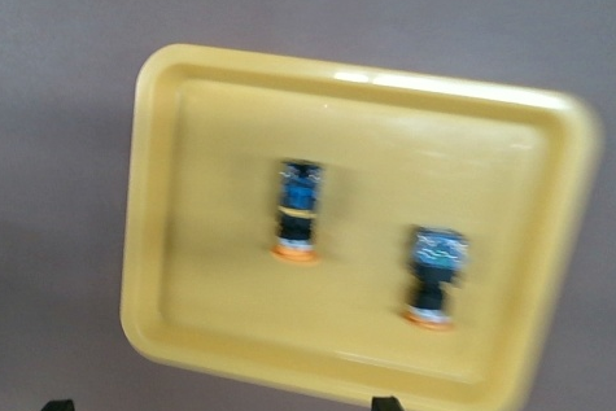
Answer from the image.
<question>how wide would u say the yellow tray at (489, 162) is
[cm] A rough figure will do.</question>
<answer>35</answer>
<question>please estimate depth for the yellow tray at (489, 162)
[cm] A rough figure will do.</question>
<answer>38</answer>
